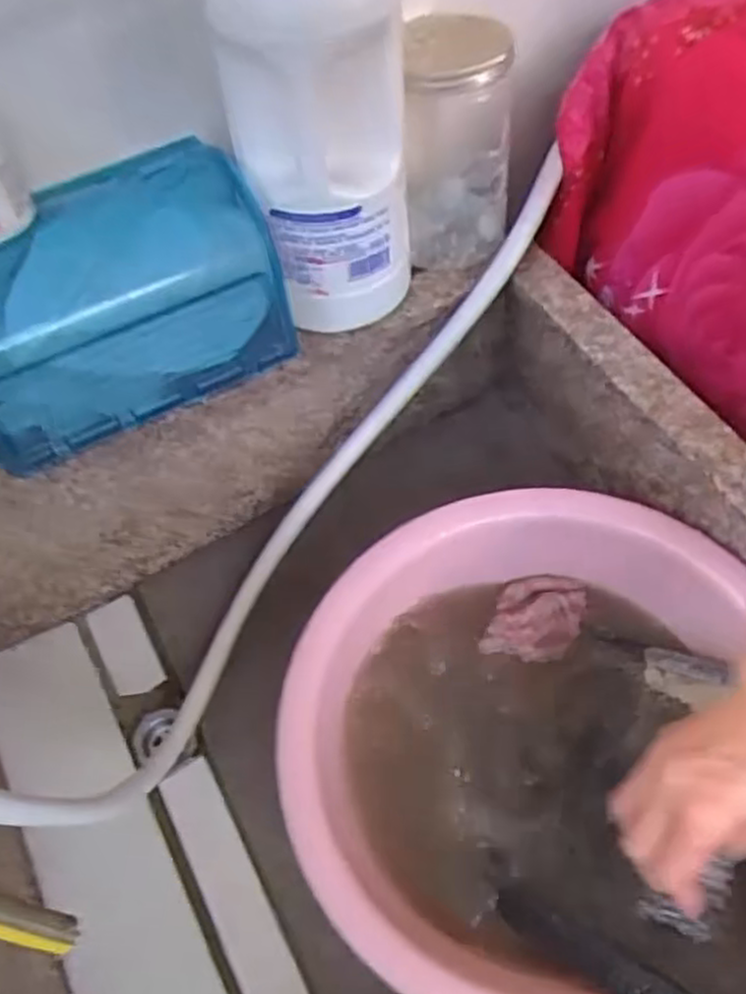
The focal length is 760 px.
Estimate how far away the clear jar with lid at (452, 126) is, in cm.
56.3
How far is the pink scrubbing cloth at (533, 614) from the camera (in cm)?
58.1
